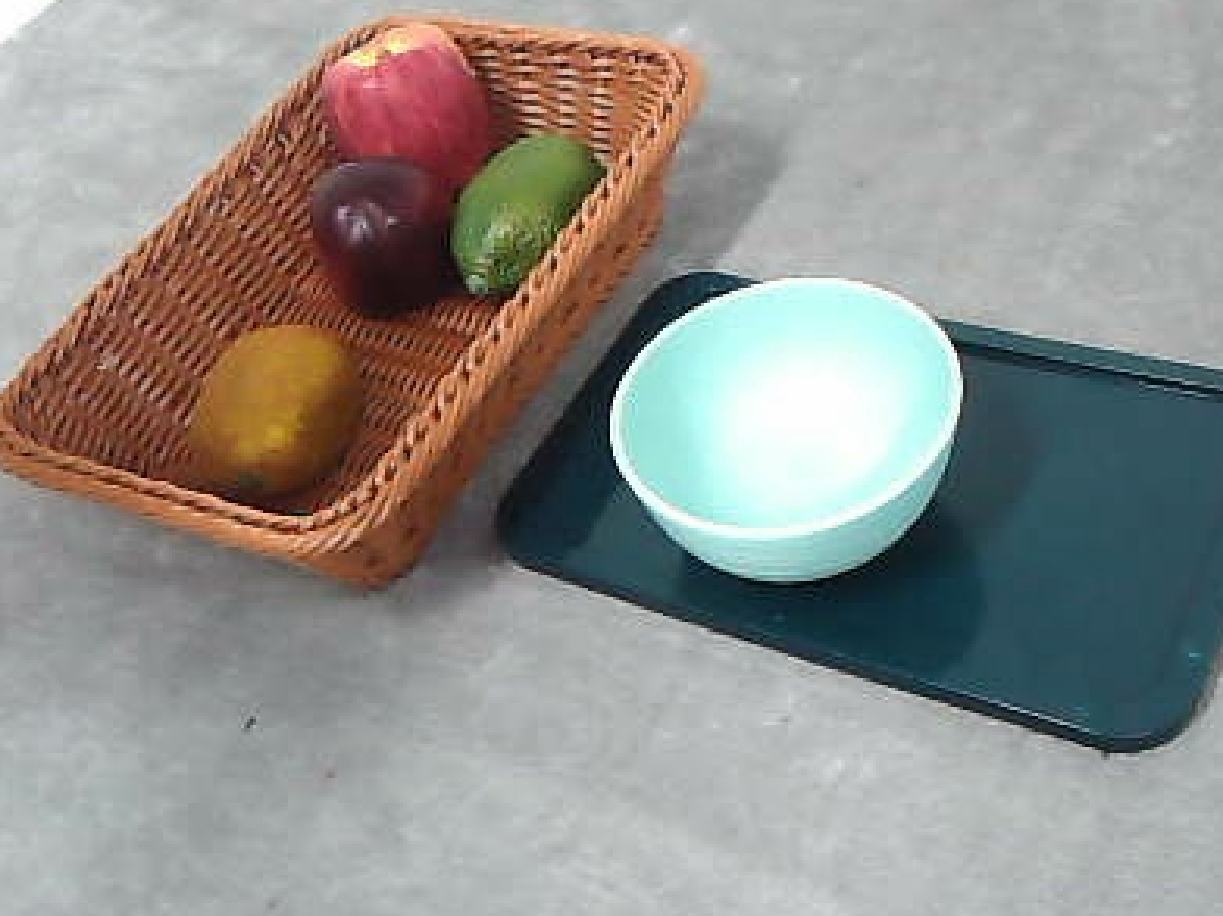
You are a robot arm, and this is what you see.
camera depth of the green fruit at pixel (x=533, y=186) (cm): 56.6
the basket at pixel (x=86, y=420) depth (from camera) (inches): 22.3
